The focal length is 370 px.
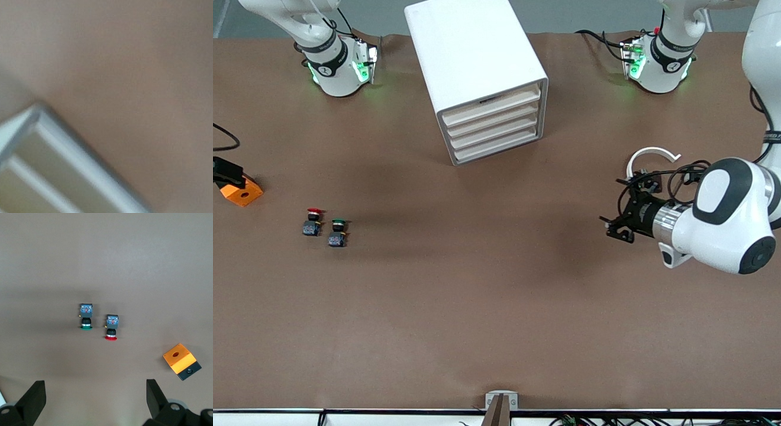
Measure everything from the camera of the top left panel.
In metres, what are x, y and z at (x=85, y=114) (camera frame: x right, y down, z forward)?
(-0.028, 0.011, 0.484)

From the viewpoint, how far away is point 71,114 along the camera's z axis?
0.498 meters

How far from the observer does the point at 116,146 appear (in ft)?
1.647

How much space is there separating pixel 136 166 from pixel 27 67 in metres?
0.201

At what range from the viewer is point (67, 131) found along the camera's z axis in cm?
53.4

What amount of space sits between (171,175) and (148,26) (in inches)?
9.05

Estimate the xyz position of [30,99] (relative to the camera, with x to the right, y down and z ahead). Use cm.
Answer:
(-10.7, -1.0, 51.9)

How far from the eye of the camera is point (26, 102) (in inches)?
20.93

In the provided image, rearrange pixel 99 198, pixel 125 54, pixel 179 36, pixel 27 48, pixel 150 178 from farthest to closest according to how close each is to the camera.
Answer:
pixel 99 198, pixel 150 178, pixel 27 48, pixel 125 54, pixel 179 36

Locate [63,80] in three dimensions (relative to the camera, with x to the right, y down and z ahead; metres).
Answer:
(-0.053, -0.032, 0.454)

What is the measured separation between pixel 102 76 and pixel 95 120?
0.273ft

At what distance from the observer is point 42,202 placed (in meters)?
0.491

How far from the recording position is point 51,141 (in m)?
0.527

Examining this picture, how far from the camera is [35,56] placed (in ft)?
1.465

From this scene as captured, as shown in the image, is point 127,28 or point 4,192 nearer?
point 127,28

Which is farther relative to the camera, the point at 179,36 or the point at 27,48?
the point at 27,48

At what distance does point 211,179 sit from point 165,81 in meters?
0.158

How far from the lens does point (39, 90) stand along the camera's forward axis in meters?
0.496

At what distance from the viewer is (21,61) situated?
468 millimetres

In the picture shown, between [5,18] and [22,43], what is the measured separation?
0.035 metres

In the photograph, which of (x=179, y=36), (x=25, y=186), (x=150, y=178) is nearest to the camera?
(x=179, y=36)

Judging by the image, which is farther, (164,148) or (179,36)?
(164,148)

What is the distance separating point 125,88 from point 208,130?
0.102 metres
